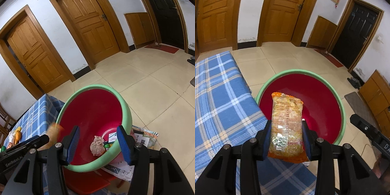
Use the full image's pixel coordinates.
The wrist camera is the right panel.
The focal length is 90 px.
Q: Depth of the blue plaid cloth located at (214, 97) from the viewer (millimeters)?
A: 136 mm from the camera.
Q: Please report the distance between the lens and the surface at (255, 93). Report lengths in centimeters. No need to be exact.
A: The surface at (255, 93) sits about 84 cm away.
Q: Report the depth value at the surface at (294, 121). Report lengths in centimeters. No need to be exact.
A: The depth is 10 cm.
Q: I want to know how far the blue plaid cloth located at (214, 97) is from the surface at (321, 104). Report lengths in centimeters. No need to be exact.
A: I get 32 cm.
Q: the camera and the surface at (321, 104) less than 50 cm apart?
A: yes
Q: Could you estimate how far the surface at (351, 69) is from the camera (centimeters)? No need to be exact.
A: 181 cm.
